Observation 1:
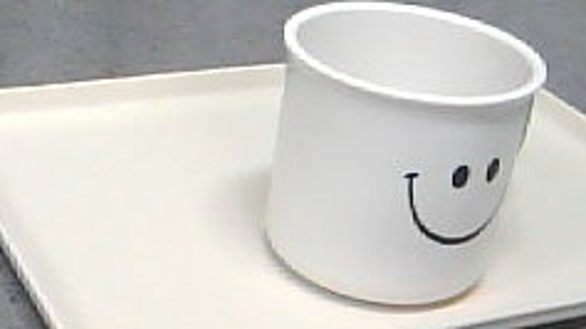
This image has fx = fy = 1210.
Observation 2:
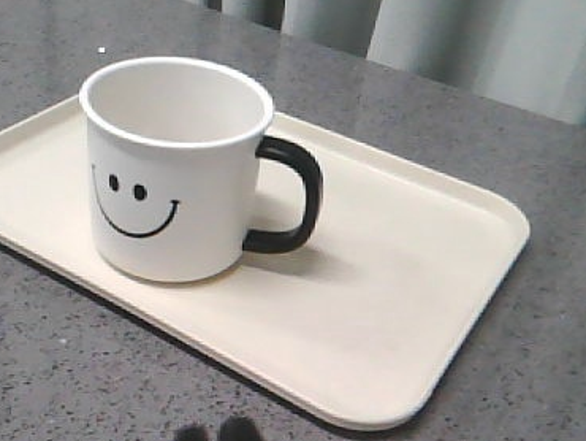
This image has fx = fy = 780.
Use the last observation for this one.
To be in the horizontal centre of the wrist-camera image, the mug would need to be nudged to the right.
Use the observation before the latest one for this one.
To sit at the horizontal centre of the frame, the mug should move left.
